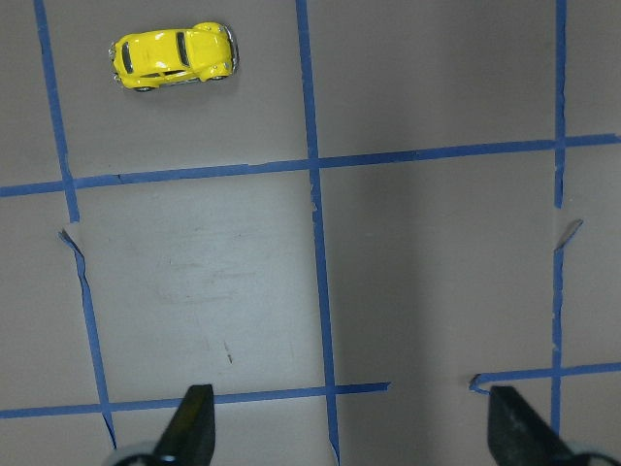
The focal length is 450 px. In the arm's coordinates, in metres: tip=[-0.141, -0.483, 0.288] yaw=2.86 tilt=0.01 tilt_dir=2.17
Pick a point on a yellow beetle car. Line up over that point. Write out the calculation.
Yellow beetle car: at (151, 60)
Where the gripper would land: (324, 255)
Error right in the picture: about -0.148 m
Error up in the picture: about 0.184 m
Picture right, in the arm's axes = (cos(yaw), sin(yaw)) = (cos(2.86), sin(2.86)) = (-0.961, 0.278)
Picture up, in the arm's axes = (-sin(yaw), cos(yaw)) = (-0.278, -0.961)
Move = error right * picture right + error up * picture up = -0.148 * (-0.961, 0.278) + 0.184 * (-0.278, -0.961) = (0.091, -0.218) m
Goal = tip + move = (-0.141, -0.483) + (0.091, -0.218) = (-0.050, -0.701) m
Distance to move = sqrt(0.091^2 + (-0.218)^2) = 0.236 m
Already lined up (within 0.02 m)? 0.236 >= 0.02, so no
